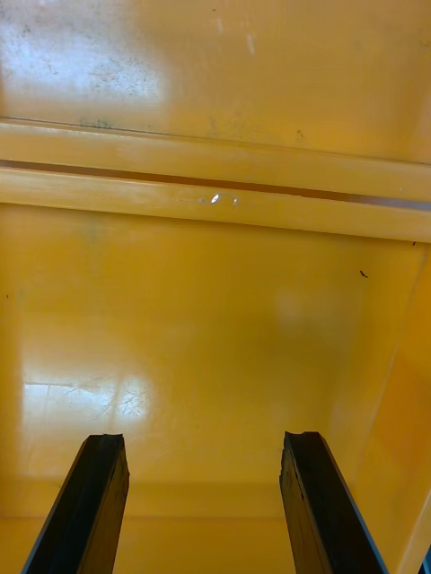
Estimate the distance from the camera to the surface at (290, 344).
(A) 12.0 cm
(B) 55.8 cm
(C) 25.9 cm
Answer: (C)
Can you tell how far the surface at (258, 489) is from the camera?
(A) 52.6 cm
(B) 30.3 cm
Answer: (B)
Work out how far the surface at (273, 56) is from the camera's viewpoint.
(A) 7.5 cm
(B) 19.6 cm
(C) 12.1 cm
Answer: (B)
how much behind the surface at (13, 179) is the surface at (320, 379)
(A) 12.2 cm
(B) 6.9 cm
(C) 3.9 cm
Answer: (A)
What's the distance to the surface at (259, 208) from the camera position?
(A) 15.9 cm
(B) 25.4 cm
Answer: (A)
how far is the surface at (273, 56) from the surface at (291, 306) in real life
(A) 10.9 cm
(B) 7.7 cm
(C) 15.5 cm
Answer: (C)
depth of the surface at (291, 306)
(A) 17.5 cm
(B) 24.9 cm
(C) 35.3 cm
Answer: (B)
